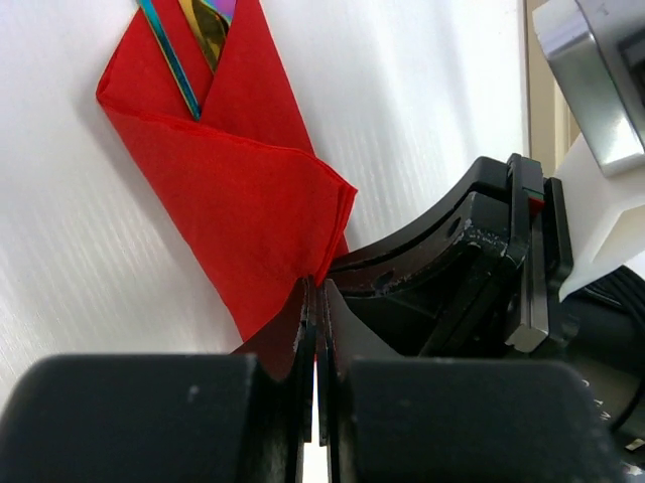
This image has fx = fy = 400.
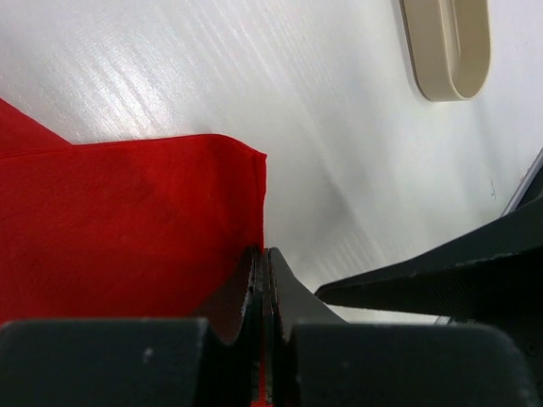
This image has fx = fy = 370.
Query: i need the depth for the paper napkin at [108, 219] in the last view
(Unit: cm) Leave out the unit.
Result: 11.4
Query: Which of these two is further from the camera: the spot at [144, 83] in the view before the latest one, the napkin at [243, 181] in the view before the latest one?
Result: spot at [144, 83] in the view before the latest one
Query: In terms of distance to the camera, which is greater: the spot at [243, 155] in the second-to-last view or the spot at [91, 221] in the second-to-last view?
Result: spot at [91, 221] in the second-to-last view
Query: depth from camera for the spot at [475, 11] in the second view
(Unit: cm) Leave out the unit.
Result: 20.9
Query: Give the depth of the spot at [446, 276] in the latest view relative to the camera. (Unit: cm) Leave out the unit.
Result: 13.5
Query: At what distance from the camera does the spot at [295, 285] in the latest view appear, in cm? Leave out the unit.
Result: 10.2
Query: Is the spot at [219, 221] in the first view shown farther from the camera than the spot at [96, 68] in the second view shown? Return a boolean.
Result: true
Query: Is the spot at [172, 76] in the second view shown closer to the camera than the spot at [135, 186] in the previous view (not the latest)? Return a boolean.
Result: true
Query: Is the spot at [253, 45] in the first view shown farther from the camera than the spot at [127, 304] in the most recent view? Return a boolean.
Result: true
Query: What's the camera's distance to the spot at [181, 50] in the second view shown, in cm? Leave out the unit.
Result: 12.6
